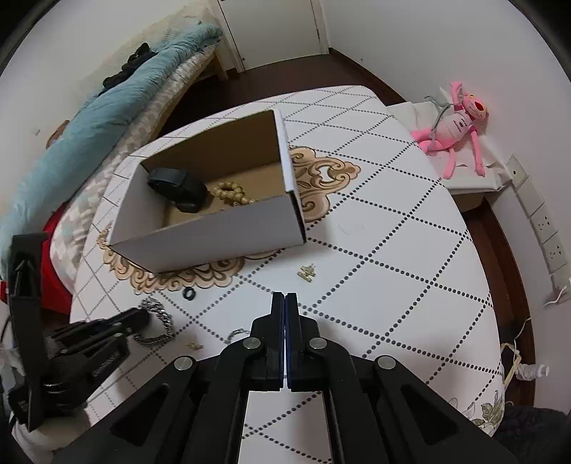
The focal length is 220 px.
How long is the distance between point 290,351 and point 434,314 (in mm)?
137

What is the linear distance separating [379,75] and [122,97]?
4.480 feet

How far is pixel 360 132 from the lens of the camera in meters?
0.253

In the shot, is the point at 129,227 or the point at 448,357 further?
the point at 129,227

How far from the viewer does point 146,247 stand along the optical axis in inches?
6.63

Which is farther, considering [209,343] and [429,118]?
[429,118]

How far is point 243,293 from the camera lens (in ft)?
0.618

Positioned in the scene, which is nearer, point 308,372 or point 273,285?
point 308,372

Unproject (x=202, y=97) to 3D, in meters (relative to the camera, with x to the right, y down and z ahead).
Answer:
(-0.706, -1.269, 1.529)

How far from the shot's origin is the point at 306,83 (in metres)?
1.252

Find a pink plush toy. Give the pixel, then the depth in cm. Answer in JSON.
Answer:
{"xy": [455, 125], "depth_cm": 44.9}

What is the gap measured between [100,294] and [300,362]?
313 mm

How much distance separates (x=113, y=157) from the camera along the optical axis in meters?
0.430

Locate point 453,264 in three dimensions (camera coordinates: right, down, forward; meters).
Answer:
(0.152, 0.019, 0.155)

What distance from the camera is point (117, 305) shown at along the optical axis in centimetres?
21.4

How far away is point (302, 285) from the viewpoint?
181mm

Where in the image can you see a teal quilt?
[118,93]

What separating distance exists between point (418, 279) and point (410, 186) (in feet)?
0.332

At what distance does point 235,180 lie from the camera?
25.3cm
